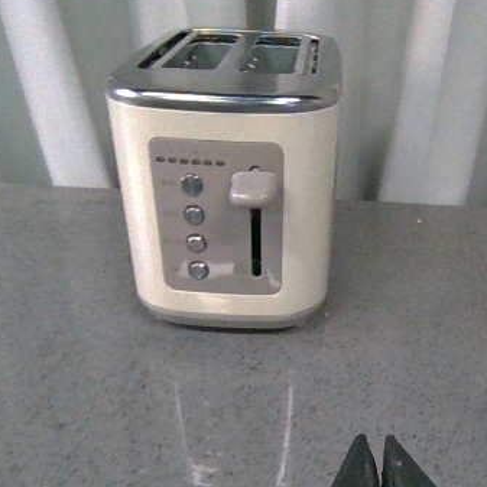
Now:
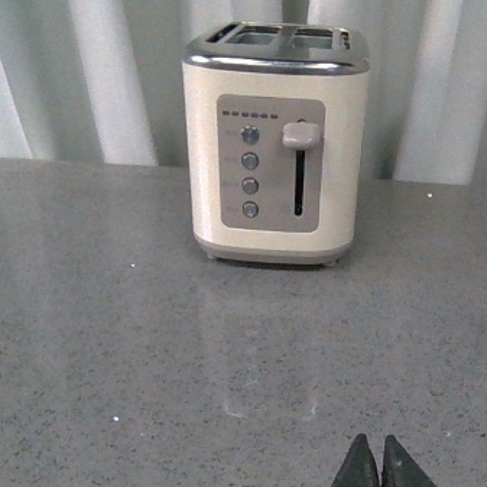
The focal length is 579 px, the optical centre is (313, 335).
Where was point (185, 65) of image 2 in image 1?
[111, 100]
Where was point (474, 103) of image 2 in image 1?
[469, 115]
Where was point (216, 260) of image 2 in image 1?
[163, 323]
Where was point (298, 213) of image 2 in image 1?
[256, 273]
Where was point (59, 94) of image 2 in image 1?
out of view
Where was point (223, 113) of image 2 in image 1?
[157, 159]
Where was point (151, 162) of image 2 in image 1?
[103, 183]
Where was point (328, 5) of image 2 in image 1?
[298, 4]
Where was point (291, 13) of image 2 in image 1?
[256, 12]
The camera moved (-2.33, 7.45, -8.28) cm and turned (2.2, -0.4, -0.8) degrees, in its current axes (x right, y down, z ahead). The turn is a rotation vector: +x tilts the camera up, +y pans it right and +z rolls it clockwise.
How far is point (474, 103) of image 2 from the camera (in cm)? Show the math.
Match in image 1: (469, 115)
Lens distortion: small
With the camera's turn undone = (469, 115) rotated by (-2.2, 0.4, 0.8) degrees = (474, 142)
Shift in y = 142 - 103 = 39 px
Pixels from centre = 142 - 335 = -193 px
Depth = (focal length * move down - pixels from centre * move ahead) / shift = (579 * 7.45 - (-193) * (-8.28)) / 39 = (4313.55 - 1598.04) / 39 = 2715.51 / 39 = 69.6 cm
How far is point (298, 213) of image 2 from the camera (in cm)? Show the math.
Match in image 1: (256, 273)
Lens distortion: small
With the camera's turn undone = (256, 273) rotated by (-2.2, 0.4, 0.8) degrees = (261, 295)
Shift in y = 295 - 213 = 82 px
Pixels from centre = 295 - 335 = -40 px
Depth = (focal length * move down - pixels from centre * move ahead) / shift = (579 * 7.45 - (-40) * (-8.28)) / 82 = (4313.55 - 331.2) / 82 = 3982.35 / 82 = 48.6 cm
